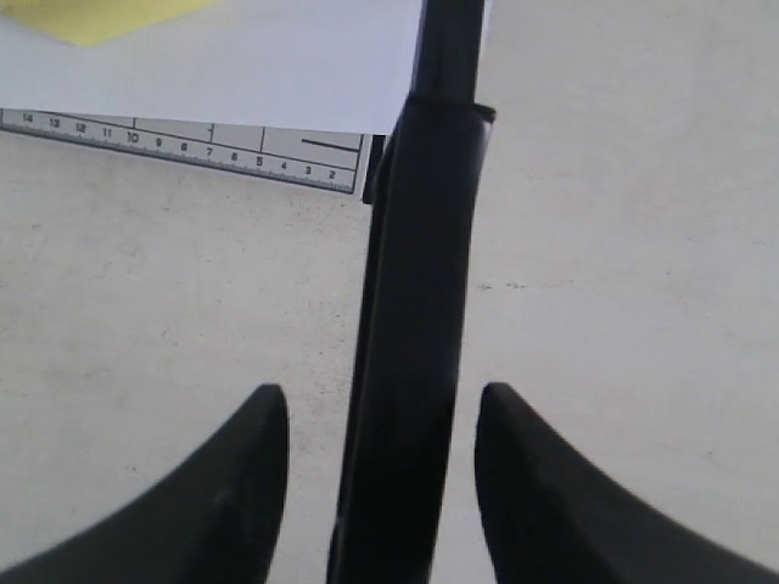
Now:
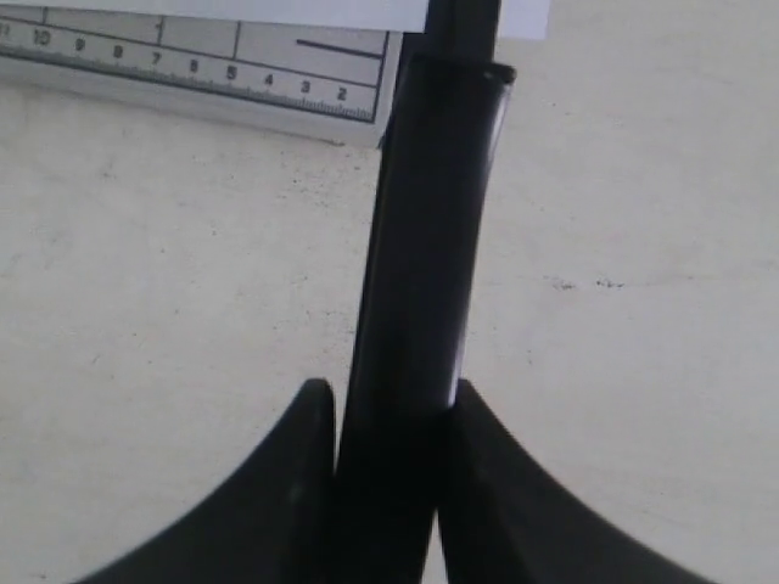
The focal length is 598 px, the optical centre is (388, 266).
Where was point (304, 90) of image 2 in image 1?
[307, 172]
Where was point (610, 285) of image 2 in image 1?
[516, 286]
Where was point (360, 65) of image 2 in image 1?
[344, 156]
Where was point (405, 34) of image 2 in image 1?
[374, 136]
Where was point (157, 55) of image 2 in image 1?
[210, 149]
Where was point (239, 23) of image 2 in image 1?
[264, 128]
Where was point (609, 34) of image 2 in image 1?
[522, 112]
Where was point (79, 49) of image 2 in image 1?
[158, 145]
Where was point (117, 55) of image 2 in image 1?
[183, 149]
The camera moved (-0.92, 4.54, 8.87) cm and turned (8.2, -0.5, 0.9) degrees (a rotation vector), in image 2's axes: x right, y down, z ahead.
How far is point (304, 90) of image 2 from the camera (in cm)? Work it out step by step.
Same point in image 1: (307, 172)
Lens distortion: small
Corrected for the turn = (307, 172) rotated by (-8.2, 0.5, -0.9) degrees = (312, 260)
Disparity in y = 260 - 90 = 170 px
Pixels from centre = 260 - 266 = -6 px
Depth = (focal length * move down - pixels from centre * move ahead) / disparity = (598 * 4.54 - (-6) * 8.87) / 170 = (2714.92 - (-53.22)) / 170 = 2768.14 / 170 = 16.3 cm
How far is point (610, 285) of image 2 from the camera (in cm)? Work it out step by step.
Same point in image 1: (516, 286)
Lens distortion: small
Corrected for the turn = (516, 286) rotated by (-8.2, 0.5, -0.9) degrees = (524, 371)
Disparity in x = 524 - 610 = -86 px
Pixels from centre = 524 - 388 = 136 px
Depth = (focal length * move right - pixels from centre * move ahead) / disparity = (598 * (-0.92) - 136 * 8.87) / (-86) = (-550.16 - 1206.32) / (-86) = -1756.48 / (-86) = 20.4 cm
